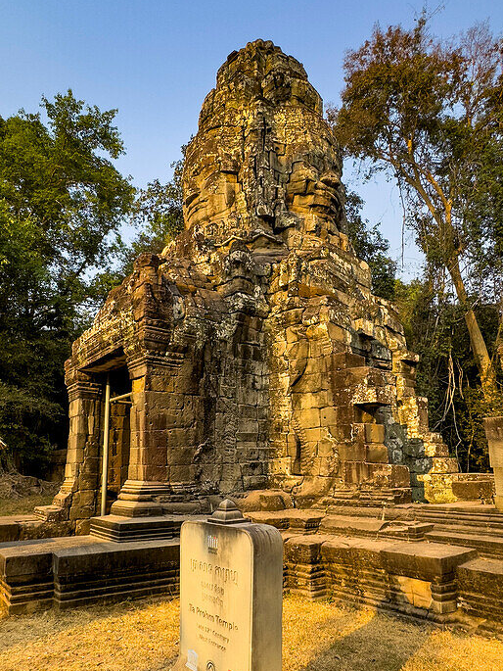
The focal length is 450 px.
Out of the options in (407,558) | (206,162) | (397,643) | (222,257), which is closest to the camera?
(397,643)

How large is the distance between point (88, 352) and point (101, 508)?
312 cm

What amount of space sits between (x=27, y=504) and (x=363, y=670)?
1290 centimetres

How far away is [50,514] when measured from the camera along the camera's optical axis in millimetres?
8044

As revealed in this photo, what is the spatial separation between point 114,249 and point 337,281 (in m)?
15.1

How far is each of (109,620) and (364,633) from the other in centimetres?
282

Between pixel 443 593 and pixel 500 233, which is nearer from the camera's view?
pixel 443 593

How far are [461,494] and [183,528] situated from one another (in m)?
7.63

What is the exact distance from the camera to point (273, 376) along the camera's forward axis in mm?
9419

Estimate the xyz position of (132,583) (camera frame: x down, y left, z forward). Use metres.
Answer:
(3.25, 1.56, 5.47)

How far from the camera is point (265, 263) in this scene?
34.7 feet

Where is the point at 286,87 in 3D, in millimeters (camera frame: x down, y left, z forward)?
(-6898, -928, 13632)

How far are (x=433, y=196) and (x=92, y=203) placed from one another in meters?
15.3

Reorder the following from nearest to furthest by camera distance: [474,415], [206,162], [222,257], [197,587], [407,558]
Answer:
[197,587]
[407,558]
[222,257]
[206,162]
[474,415]

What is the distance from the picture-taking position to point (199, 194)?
12409mm

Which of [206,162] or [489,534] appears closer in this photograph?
[489,534]

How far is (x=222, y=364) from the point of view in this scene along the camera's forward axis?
8.72 m

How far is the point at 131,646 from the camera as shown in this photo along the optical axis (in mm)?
4023

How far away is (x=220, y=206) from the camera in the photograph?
38.8ft

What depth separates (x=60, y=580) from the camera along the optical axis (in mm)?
5006

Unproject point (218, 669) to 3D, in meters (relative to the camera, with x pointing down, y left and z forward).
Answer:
(1.91, 0.19, 2.35)

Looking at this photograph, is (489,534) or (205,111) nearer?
(489,534)

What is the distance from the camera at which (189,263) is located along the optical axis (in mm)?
10572
